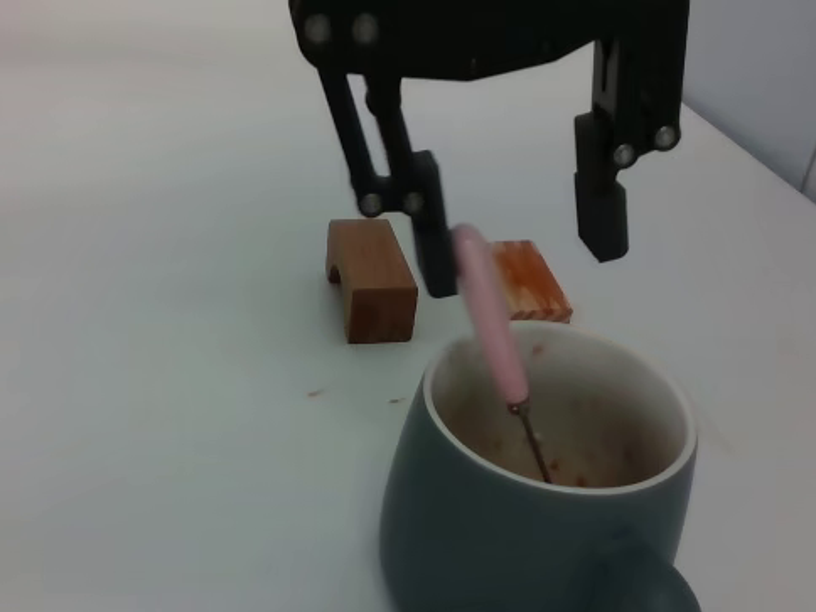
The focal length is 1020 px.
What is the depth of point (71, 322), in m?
0.453
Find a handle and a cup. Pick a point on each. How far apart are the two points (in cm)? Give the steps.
Handle: pixel (634, 577), depth: about 27.3 cm
Cup: pixel (525, 580), depth: about 29.1 cm
Offset across the image: about 2.6 cm
Depth offset = 29.1 - 27.3 = 1.8 cm
Straight-line distance = sqrt(offset across the image^2 + depth offset^2) = sqrt(2.6^2 + 1.8^2) = 3.2 cm
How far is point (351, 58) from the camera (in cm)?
22.9
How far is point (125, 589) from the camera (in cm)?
34.2
